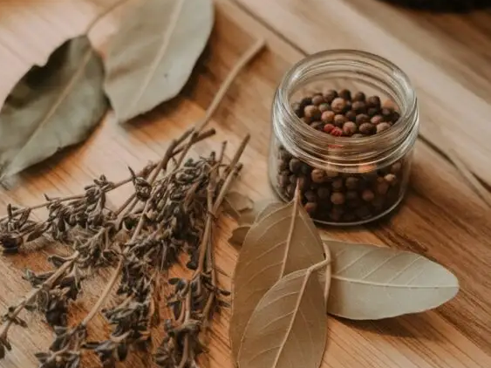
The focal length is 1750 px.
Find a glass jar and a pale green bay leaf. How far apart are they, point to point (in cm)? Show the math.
Glass jar: at (347, 146), depth ≈ 55.0 cm
Pale green bay leaf: at (281, 350), depth ≈ 53.4 cm
Gap in the image plane ≈ 6.5 cm
Depth gap = 55.0 − 53.4 = 1.6 cm
Distance = √(gap in the image plane² + depth gap²) = √(6.5² + 1.6²) = 6.7 cm
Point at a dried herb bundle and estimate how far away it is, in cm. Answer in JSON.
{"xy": [125, 267], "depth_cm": 55.2}
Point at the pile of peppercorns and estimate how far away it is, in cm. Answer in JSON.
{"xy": [336, 185], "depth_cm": 56.4}
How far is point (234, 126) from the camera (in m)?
0.608
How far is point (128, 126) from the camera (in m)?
0.606
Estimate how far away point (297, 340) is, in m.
0.537
